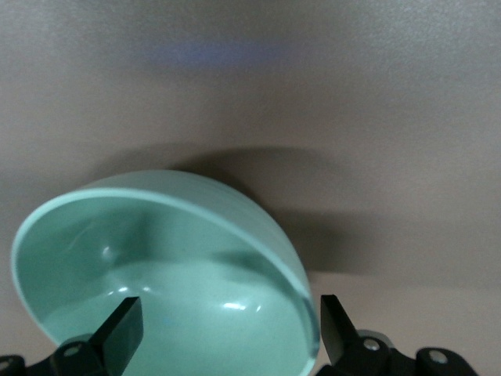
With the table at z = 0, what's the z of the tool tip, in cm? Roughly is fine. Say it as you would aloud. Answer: two centimetres
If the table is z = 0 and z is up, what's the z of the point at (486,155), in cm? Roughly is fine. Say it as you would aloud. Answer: zero centimetres
